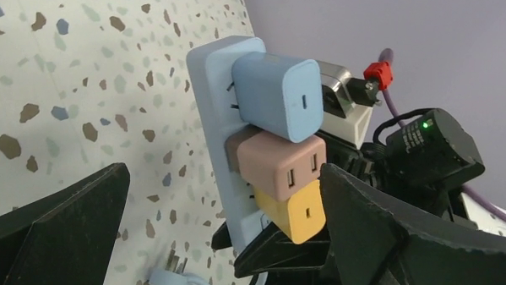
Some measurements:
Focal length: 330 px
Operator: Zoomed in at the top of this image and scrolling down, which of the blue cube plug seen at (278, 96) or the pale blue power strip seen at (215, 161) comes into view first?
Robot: the blue cube plug
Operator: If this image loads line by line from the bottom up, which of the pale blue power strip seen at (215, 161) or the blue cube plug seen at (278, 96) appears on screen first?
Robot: the pale blue power strip
